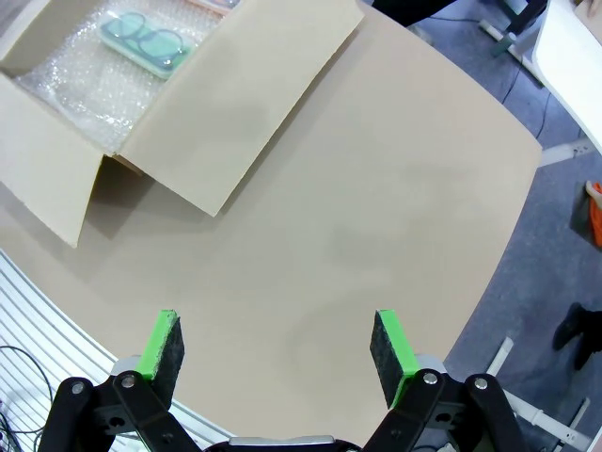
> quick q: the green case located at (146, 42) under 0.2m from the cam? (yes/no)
no
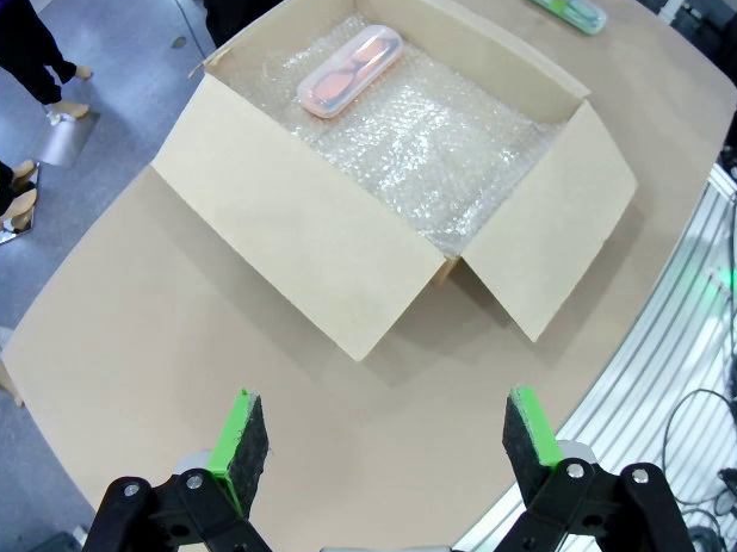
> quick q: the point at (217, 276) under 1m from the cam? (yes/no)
yes
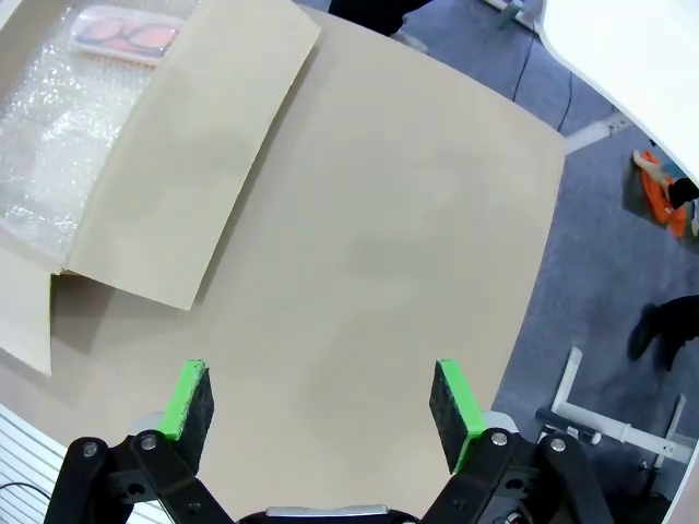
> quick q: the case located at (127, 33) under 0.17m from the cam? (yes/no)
no
